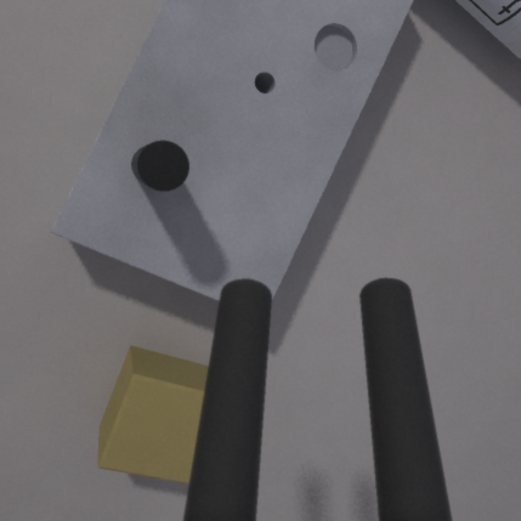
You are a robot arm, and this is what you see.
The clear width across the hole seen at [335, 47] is 20 millimetres.
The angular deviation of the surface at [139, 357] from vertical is 0 degrees.
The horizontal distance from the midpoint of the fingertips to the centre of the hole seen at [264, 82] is 63 millimetres.
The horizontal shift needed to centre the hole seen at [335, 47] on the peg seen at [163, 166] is 95 millimetres.
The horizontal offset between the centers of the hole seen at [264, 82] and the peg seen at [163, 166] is 59 millimetres.
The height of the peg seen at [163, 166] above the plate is 54 millimetres.
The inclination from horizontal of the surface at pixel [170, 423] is 0 degrees.
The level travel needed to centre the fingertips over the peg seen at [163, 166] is 31 millimetres.
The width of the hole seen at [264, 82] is 9 millimetres.
